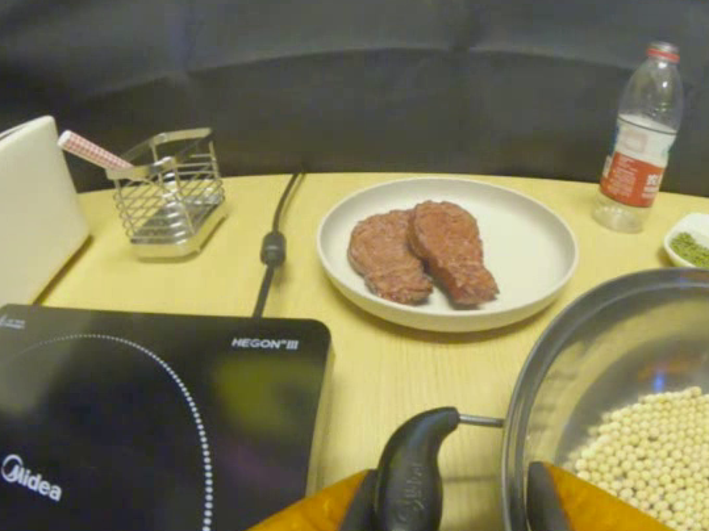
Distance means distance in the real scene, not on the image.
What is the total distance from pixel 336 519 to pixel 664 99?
451 millimetres

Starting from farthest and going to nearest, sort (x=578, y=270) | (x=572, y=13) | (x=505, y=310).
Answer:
(x=572, y=13), (x=578, y=270), (x=505, y=310)

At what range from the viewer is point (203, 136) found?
1.269ft

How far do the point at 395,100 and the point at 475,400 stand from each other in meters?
0.39

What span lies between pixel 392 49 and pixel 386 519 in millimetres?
491

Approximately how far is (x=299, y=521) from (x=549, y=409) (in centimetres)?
12.2

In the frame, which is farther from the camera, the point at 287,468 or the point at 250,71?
the point at 250,71

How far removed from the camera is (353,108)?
0.47 metres

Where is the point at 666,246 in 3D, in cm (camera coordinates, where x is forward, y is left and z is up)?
(33.0, -30.2, 2.8)

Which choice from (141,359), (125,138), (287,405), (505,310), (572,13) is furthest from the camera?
(125,138)

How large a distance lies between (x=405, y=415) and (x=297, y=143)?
1.320 feet

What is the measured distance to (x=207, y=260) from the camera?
38.0 centimetres

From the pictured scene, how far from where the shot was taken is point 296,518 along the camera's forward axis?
0.348 ft

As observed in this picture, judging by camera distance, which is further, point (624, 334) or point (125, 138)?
point (125, 138)

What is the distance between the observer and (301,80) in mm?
457

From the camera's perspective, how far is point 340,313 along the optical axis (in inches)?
12.04

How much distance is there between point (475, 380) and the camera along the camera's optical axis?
0.802ft

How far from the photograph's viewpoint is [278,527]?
0.10 m

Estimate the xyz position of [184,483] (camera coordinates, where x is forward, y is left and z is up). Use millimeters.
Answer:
(140, 75, -95)

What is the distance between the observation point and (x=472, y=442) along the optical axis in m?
0.21

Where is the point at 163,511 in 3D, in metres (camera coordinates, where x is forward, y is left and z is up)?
(0.128, 0.083, -0.105)

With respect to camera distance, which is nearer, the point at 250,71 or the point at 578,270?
the point at 578,270

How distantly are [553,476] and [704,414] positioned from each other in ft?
0.48
